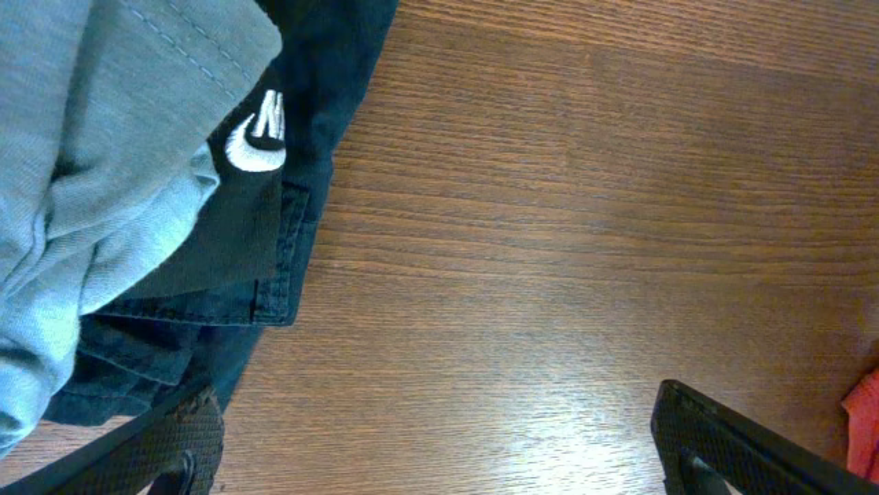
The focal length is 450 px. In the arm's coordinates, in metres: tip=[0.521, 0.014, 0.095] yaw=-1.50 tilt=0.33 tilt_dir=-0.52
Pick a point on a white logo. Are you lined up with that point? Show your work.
White logo: pixel (252, 158)
Spot straight below the gripper: (393, 283)
Error right in the image: about -0.045 m
Error up in the image: about 0.052 m
Image right, in the arm's axes = (cos(yaw), sin(yaw)) = (cos(-1.50), sin(-1.50)) = (0.071, -0.997)
Image up, in the arm's axes = (-sin(yaw), cos(yaw)) = (0.997, 0.071)
Move = error right * image right + error up * image up = -0.045 * (0.071, -0.997) + 0.052 * (0.997, 0.071) = (0.049, 0.049) m
New position = tip + move = (0.521, 0.014) + (0.049, 0.049) = (0.570, 0.063) m
Length of the move = sqrt(0.049^2 + 0.049^2) = 0.069 m
Lined up (within 0.02 m)? 0.069 >= 0.02, so no
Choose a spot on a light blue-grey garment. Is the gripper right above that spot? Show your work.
Light blue-grey garment: pixel (129, 73)
Spot straight below the gripper: (393, 283)
Error right in the image: about -0.060 m
Error up in the image: about 0.068 m
Image right, in the arm's axes = (cos(yaw), sin(yaw)) = (cos(-1.50), sin(-1.50)) = (0.071, -0.997)
Image up, in the arm's axes = (-sin(yaw), cos(yaw)) = (0.997, 0.071)
Move = error right * image right + error up * image up = -0.060 * (0.071, -0.997) + 0.068 * (0.997, 0.071) = (0.064, 0.065) m
New position = tip + move = (0.521, 0.014) + (0.064, 0.065) = (0.585, 0.079) m
Length of the move = sqrt(0.064^2 + 0.065^2) = 0.091 m
Lined up (within 0.02 m)? 0.091 >= 0.02, so no
